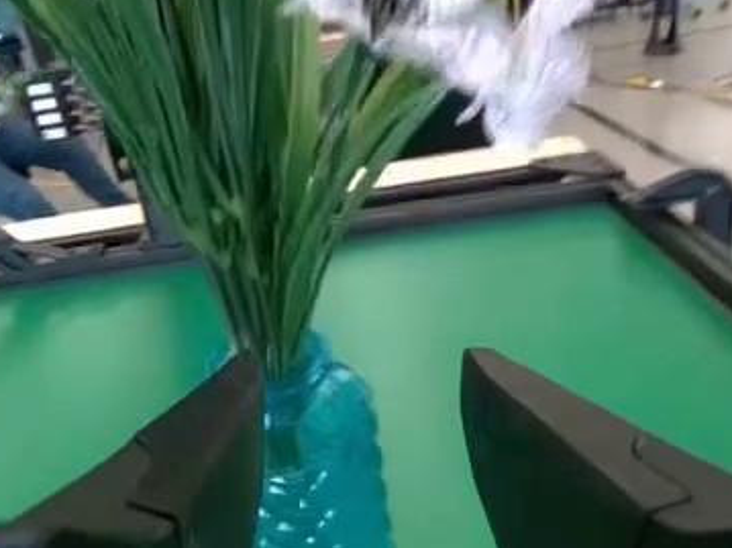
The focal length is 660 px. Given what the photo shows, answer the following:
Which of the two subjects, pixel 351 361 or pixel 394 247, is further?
pixel 394 247

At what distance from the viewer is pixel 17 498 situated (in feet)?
1.065

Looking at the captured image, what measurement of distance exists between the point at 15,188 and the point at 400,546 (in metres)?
2.210

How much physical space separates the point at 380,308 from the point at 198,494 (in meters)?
0.398

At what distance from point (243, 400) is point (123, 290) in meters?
0.480

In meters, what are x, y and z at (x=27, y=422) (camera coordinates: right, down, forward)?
(-0.206, 0.091, 0.382)

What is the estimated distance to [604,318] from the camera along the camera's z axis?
0.414m

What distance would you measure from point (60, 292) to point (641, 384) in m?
0.443

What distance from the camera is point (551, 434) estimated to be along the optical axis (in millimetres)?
78

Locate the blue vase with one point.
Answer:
(321, 500)

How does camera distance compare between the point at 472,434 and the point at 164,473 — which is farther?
the point at 472,434

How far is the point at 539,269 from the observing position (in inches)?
18.81

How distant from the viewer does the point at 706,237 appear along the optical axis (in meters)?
0.459

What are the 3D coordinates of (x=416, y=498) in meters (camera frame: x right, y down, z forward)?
(0.022, 0.102, 0.303)

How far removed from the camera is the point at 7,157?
2193 mm

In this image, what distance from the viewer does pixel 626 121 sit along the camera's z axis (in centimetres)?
334.1

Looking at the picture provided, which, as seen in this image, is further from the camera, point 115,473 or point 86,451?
point 86,451

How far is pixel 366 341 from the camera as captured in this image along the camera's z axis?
42.3 cm
